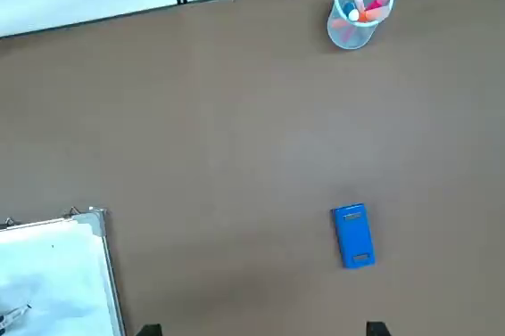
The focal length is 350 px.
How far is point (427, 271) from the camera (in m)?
0.631
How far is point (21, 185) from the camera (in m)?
0.618
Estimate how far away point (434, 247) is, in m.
0.629
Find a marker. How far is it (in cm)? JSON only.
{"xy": [14, 314], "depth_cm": 62.3}
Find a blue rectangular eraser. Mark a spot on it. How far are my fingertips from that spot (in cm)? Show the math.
Where the fingertips would meet: at (267, 324), depth ≈ 15.6 cm
Blue rectangular eraser: at (351, 224), depth ≈ 59.6 cm
Ahead = object depth - fingertip depth = 59.6 - 15.6 = 44.0 cm
Right of the fingertips ≈ 12.1 cm
Down from the fingertips ≈ -2.0 cm
Total distance = sqrt(ahead^2 + right^2 + down^2) = sqrt(44.0^2 + 12.1^2 + (-2.0)^2) = 45.7 cm
